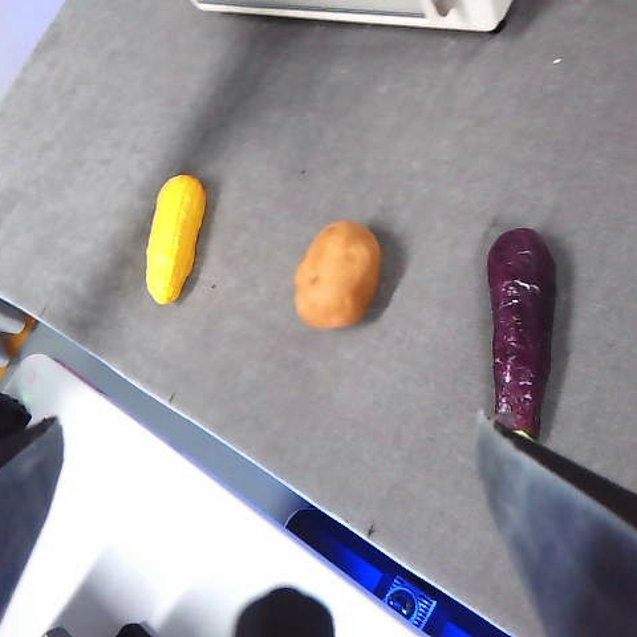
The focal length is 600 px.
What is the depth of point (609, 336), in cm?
40.3
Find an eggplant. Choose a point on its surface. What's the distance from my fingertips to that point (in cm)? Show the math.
Where the fingertips would meet: pixel (276, 432), depth ≈ 13.4 cm
Eggplant: pixel (522, 325), depth ≈ 39.4 cm
Ahead = object depth - fingertip depth = 39.4 - 13.4 = 26.0 cm
Right of the fingertips ≈ 16.1 cm
Down from the fingertips ≈ -2.0 cm
Straight-line distance = sqrt(ahead^2 + right^2 + down^2) = sqrt(26.0^2 + 16.1^2 + (-2.0)^2) = 30.6 cm
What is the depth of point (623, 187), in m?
0.432
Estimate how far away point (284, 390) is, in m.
0.498
